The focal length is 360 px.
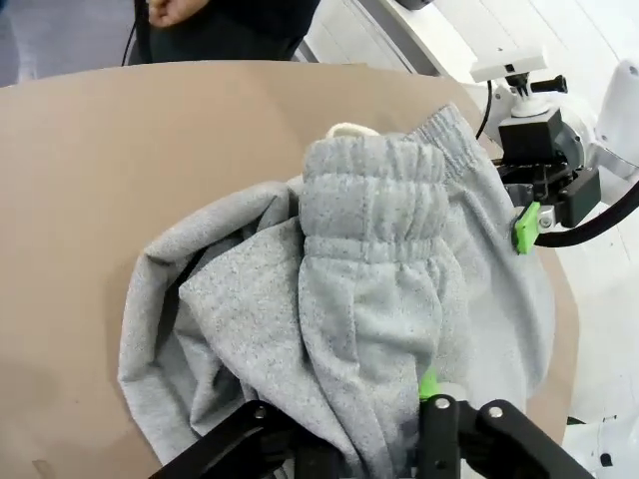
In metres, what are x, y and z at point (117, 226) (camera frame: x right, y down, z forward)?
(-0.095, -0.009, 0.152)

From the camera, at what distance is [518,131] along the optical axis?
0.27 m

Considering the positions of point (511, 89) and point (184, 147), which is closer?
point (184, 147)

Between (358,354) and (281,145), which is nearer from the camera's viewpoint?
(358,354)

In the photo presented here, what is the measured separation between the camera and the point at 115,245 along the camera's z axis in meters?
0.15

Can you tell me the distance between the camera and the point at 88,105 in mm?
160

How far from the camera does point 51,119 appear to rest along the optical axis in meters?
0.14

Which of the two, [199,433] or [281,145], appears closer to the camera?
[199,433]

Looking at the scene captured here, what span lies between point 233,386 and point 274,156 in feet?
0.50

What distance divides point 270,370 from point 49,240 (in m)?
0.12

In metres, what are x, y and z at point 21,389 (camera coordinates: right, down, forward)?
(-0.118, 0.057, 0.099)

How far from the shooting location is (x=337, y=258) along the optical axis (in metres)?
0.10

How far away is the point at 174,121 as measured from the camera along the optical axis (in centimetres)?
19.3

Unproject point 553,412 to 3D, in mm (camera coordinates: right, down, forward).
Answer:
(327, 235, 389)

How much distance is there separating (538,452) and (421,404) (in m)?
0.04

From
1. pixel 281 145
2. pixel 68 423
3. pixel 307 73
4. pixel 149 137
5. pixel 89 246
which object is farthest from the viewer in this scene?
pixel 307 73

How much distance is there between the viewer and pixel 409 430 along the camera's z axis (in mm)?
93

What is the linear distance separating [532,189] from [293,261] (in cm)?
22.6

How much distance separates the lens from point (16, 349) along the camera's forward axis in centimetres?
10.3

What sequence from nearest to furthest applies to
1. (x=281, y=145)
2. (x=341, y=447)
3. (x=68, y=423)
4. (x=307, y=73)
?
(x=341, y=447)
(x=68, y=423)
(x=281, y=145)
(x=307, y=73)

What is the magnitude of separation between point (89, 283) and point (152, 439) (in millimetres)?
71

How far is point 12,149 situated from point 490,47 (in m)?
1.78

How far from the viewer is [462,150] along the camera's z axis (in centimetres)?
17.4
